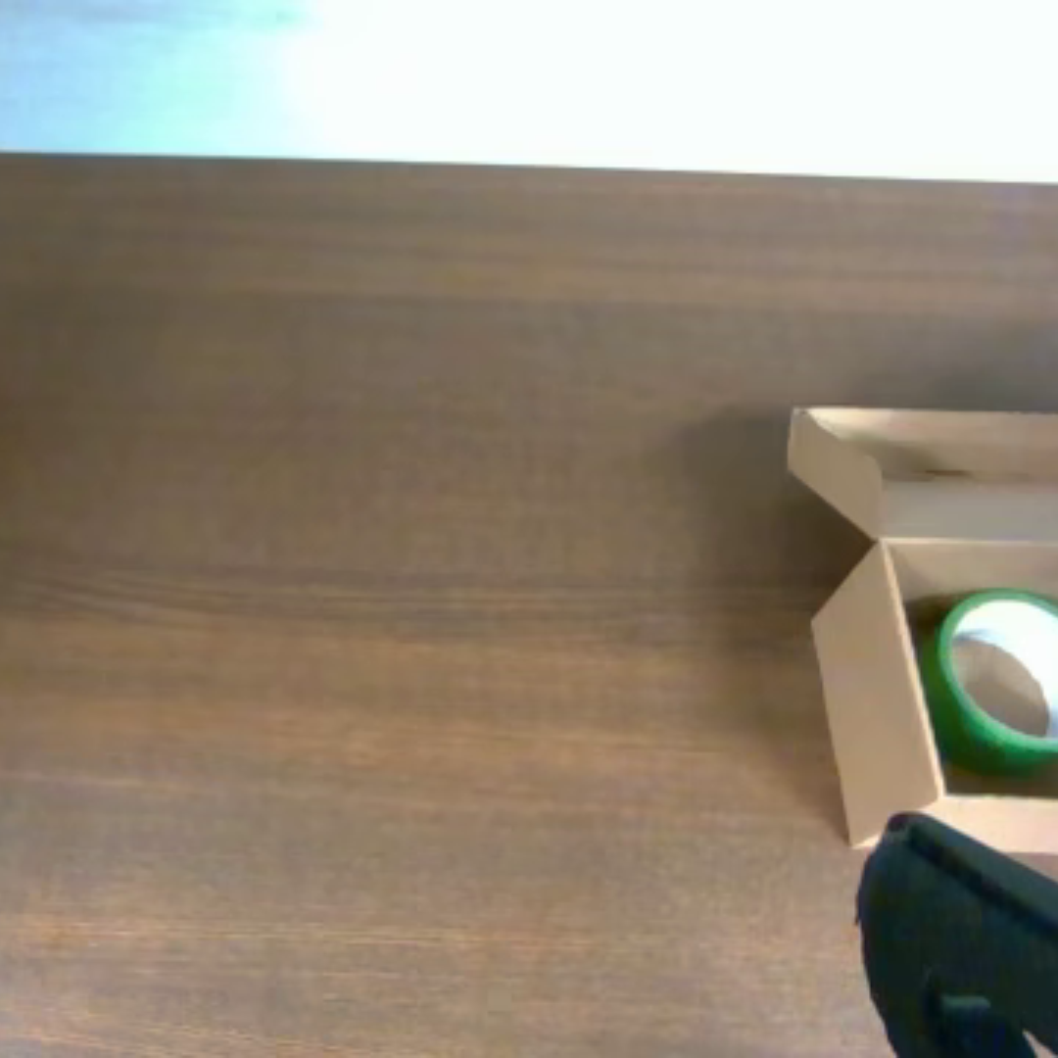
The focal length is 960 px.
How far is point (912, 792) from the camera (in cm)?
44.0
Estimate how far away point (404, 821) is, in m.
0.516
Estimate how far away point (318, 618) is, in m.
0.576
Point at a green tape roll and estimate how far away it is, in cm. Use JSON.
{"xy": [1021, 621], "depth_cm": 51.8}
